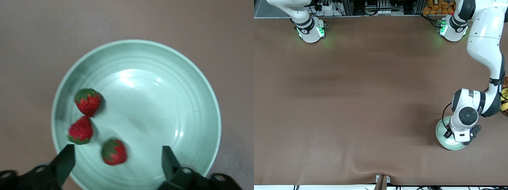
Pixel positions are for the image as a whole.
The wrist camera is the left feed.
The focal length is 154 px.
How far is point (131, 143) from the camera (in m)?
0.203
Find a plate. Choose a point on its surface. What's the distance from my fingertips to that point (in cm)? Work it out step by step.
Where the fingertips would meet: at (118, 154), depth: about 16.4 cm
Plate: at (158, 103), depth: about 19.6 cm
Forward = object depth - fingertip depth = 19.6 - 16.4 = 3.2 cm
Right of the fingertips: about 4.9 cm
Down from the fingertips: about -5.4 cm
Straight-line distance = sqrt(forward^2 + right^2 + down^2) = sqrt(3.2^2 + 4.9^2 + (-5.4)^2) = 8.0 cm
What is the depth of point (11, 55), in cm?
23.3
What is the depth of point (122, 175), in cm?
20.3
